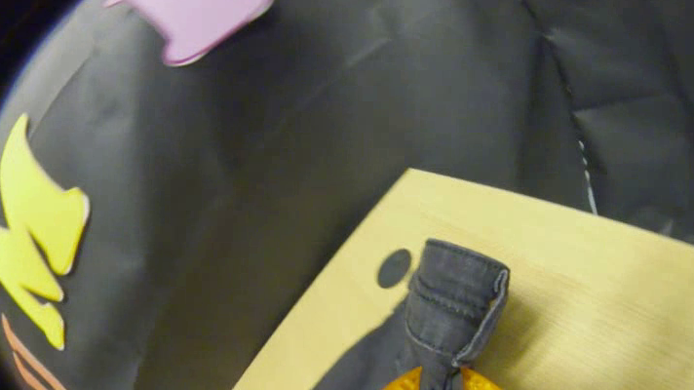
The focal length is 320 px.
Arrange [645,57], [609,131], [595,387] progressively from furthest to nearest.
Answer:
[609,131], [645,57], [595,387]

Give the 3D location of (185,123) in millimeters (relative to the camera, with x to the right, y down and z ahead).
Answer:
(-228, -117, 382)

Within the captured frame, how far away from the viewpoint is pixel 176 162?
0.386 metres

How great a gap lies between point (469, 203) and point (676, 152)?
631 millimetres

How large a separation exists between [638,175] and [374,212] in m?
0.666

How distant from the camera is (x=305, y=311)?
17.20 inches

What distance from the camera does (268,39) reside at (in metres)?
0.398

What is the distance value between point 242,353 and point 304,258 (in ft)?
0.753

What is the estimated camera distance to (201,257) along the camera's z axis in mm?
417

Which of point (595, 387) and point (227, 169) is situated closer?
point (595, 387)

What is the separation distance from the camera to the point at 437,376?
0.347 feet

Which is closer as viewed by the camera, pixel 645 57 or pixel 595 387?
pixel 595 387

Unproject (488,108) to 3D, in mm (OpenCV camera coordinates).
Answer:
(238, -183, 497)

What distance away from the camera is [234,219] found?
1.414ft

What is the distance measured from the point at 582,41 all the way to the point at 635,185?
44.5cm

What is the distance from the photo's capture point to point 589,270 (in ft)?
0.528

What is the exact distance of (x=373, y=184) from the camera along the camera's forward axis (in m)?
0.512
